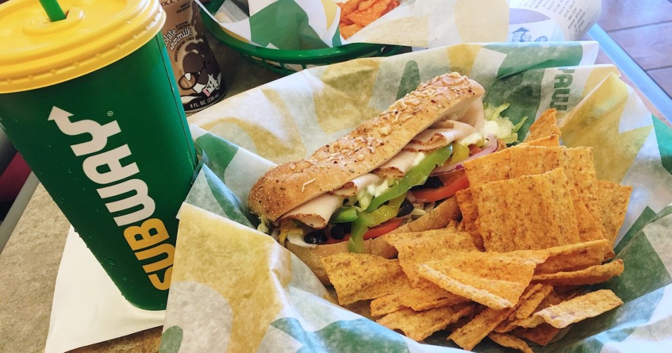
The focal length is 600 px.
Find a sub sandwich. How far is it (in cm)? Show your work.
Location: (381, 173)
Endpoints: (274, 236), (504, 107)
Size in pixels = sqrt((504 - 274)^2 + (236 - 107)^2) = 264 px
Real size ≈ 15.1 cm
Depth = focal length * real size / size in pixels = 600 * 15.1 / 264 = 34.3 cm
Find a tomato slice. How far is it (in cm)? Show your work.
Location: (373, 231)
Endpoints: (323, 243), (403, 222)
Size in pixels = sqrt((403 - 323)^2 + (243 - 222)^2) = 83 px
Real size ≈ 4.7 cm
Depth = focal length * real size / size in pixels = 600 * 4.7 / 83 = 34.0 cm
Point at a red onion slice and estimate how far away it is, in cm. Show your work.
Location: (459, 164)
Endpoints: (430, 175), (497, 142)
Size in pixels = sqrt((497 - 430)^2 + (175 - 142)^2) = 75 px
Real size ≈ 4.5 cm
Depth = focal length * real size / size in pixels = 600 * 4.5 / 75 = 36.0 cm
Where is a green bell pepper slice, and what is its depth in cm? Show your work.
Location: (413, 177)
Endpoints: (366, 211), (452, 147)
Size in pixels = sqrt((452 - 366)^2 + (211 - 147)^2) = 107 px
Real size ≈ 6.1 cm
Depth = focal length * real size / size in pixels = 600 * 6.1 / 107 = 34.2 cm
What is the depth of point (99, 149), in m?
0.241
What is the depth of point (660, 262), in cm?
28.4
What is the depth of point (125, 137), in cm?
24.4
